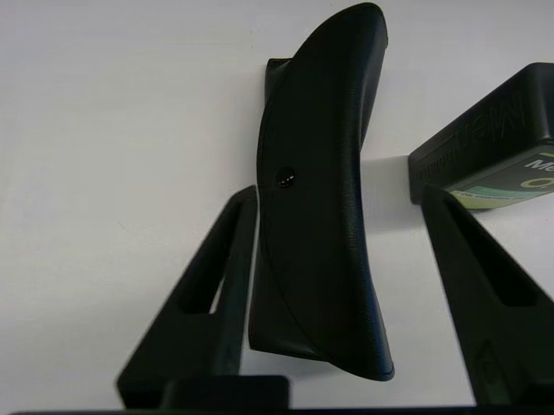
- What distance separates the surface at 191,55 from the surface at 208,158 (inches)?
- 2.6 inches.
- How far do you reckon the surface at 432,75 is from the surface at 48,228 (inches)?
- 9.8 inches.
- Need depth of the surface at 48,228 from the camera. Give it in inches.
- 7.7 inches.
